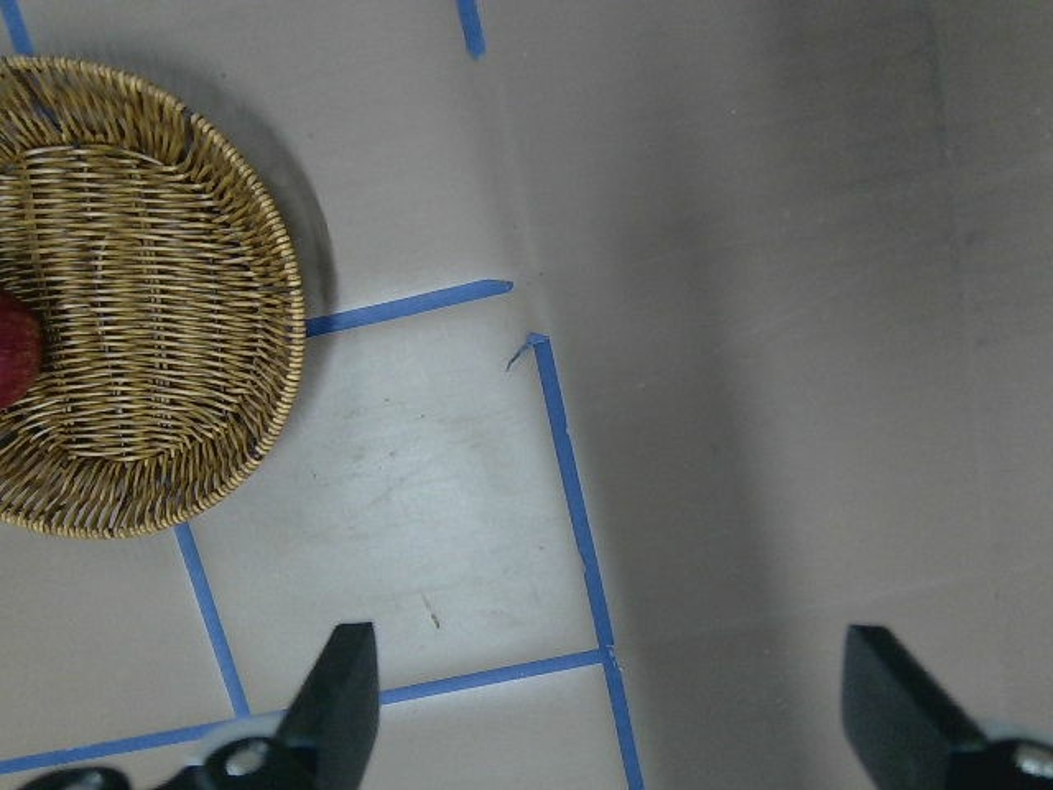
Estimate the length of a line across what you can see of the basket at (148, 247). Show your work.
Real size ≈ 22.8 cm
Opposite edges: (152, 86), (152, 530)
Size in pixels = 530 - 86 = 444 px
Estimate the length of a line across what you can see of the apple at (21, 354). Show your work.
Real size ≈ 5.0 cm
Opposite edges: (21, 302), (21, 397)
Size in pixels = 397 - 302 = 95 px
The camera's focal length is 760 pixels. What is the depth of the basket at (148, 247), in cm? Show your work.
Distance from the camera = focal length × real size / size in pixels = 760 × 22.8 / 444 = 39.0 cm
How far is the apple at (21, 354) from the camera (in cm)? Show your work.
Distance from the camera = focal length × real size / size in pixels = 760 × 5.0 / 95 = 40.0 cm
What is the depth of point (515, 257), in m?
0.418
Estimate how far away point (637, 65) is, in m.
0.398
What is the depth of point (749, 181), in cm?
41.0
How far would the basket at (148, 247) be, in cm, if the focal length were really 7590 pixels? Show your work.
Distance from the camera = focal length × real size / size in pixels = 7590 × 22.8 / 444 = 389.8 cm
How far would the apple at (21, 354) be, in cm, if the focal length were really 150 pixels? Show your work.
Distance from the camera = focal length × real size / size in pixels = 150 × 5.0 / 95 = 7.9 cm
